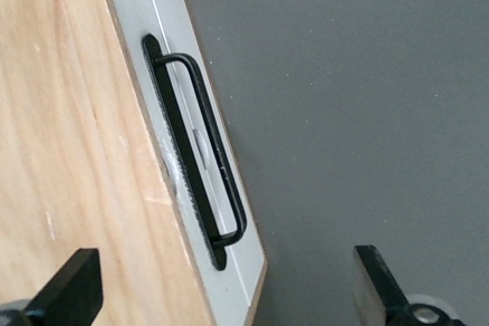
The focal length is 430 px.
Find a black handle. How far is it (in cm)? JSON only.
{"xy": [219, 240], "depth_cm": 36.3}
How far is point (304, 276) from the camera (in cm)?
52.4
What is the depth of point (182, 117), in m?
0.37
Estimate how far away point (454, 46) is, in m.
0.47
